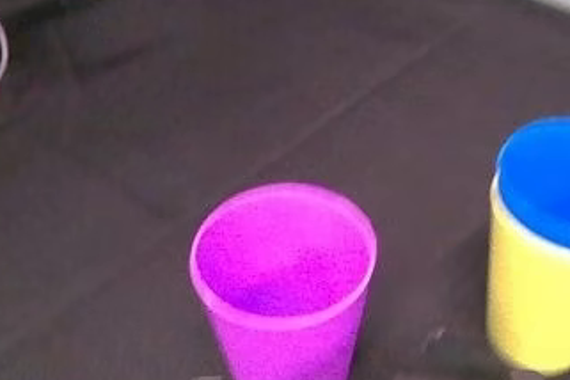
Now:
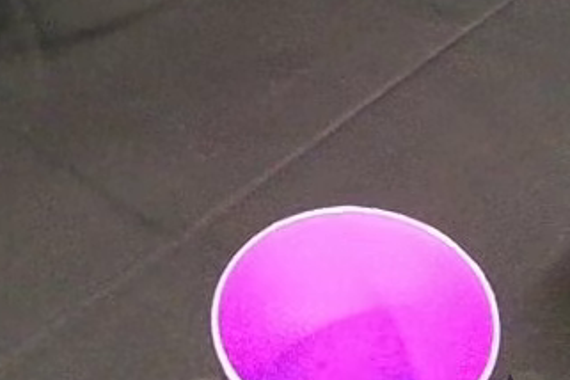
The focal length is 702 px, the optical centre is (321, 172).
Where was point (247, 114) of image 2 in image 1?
[237, 126]
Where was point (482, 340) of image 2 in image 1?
[365, 270]
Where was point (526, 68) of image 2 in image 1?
[467, 84]
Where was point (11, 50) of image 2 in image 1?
[50, 77]
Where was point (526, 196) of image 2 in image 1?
[453, 186]
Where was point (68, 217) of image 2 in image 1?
[97, 206]
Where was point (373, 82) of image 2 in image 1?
[340, 98]
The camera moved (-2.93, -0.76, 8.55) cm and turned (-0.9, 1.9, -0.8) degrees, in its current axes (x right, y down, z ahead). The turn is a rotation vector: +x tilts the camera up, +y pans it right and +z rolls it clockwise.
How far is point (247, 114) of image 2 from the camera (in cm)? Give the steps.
In image 1: (237, 126)
Lens distortion: small
Corrected for the turn = (237, 126) rotated by (0.9, -1.9, 0.8) degrees = (214, 113)
Parallax in x = 214 - 247 = -33 px
Pixels from centre = 214 - 321 = -107 px
Depth = (focal length · move right - pixels from centre · move ahead) / parallax = (702 · (-2.93) - (-107) · 8.55) / (-33) = (-2056.86 - (-914.85)) / (-33) = -1142.01 / (-33) = 34.6 cm
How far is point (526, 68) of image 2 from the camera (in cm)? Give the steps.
In image 1: (467, 84)
Lens distortion: small
Corrected for the turn = (467, 84) rotated by (0.9, -1.9, 0.8) degrees = (444, 75)
Parallax in x = 444 - 526 = -82 px
Pixels from centre = 444 - 321 = 123 px
Depth = (focal length · move right - pixels from centre · move ahead) / parallax = (702 · (-2.93) - 123 · 8.55) / (-82) = (-2056.86 - 1051.65) / (-82) = -3108.51 / (-82) = 37.9 cm
